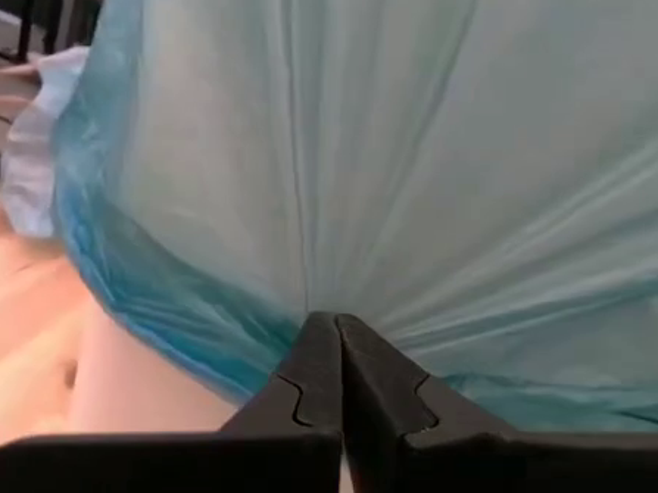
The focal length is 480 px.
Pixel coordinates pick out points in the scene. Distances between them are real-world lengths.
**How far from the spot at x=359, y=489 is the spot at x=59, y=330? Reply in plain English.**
A string stretched from the spot at x=59, y=330 to the spot at x=359, y=489 would measure 308 mm.

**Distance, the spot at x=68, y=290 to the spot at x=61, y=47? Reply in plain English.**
The real-world distance between the spot at x=68, y=290 and the spot at x=61, y=47 is approximately 2535 mm.

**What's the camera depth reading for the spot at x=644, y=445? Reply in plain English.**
Judging by eye, the spot at x=644, y=445 is 37 mm from the camera.

